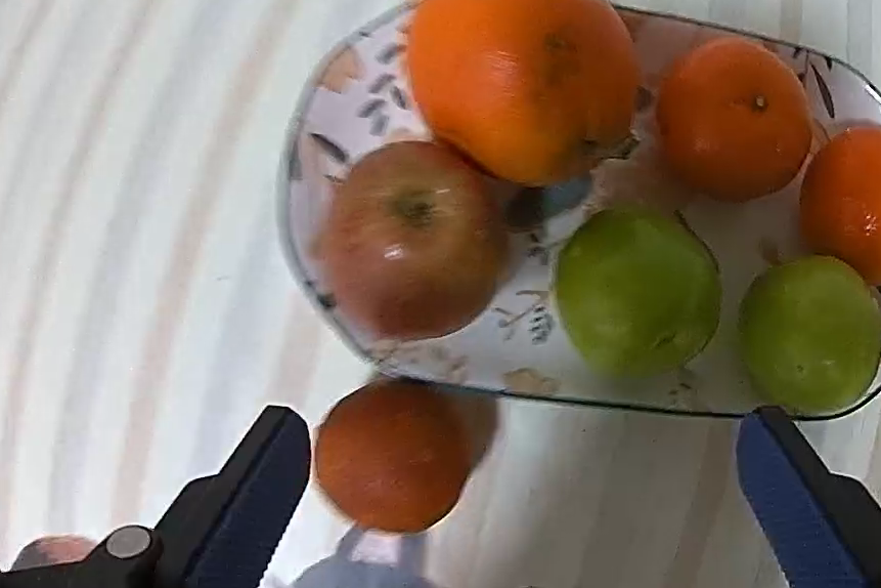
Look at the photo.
[request] Test: the green fruit at column 637, row 281 width greater than 1.5 inches? Reply YES or NO.
[reply] YES
[request] Tell me the width of the red apple in the real world. A rough figure will do. Reply in plain English.
[reply] The span of the red apple from edge to edge is 2 inches.
[request] Which is closer: the floral plate, the red apple? Reply in plain English.
[reply] Of the floral plate and the red apple, the one in front from the camera's view is the red apple.
